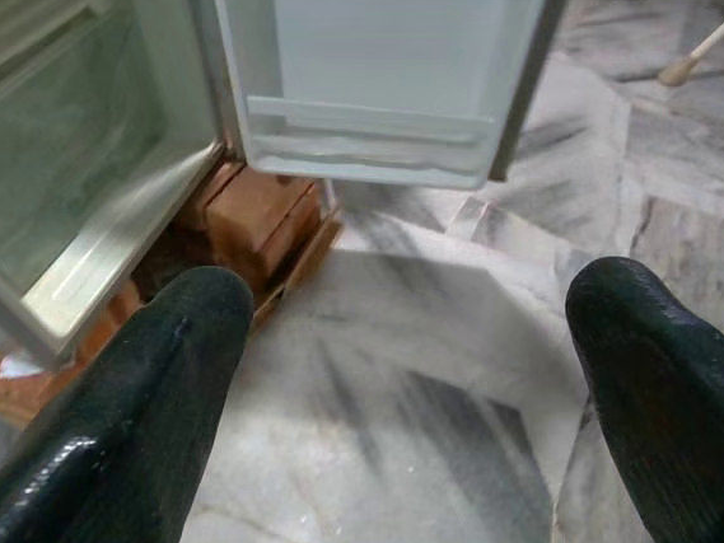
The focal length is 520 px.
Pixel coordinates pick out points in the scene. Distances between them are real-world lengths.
Could you work out the distance between point (24,293) and point (262,398)?
37.2 centimeters
point (508,422) further than 40 centimeters from cam
Answer yes or no.
yes
Is point (311,523) at less than 30 centimeters from the camera? Answer yes or no.
no
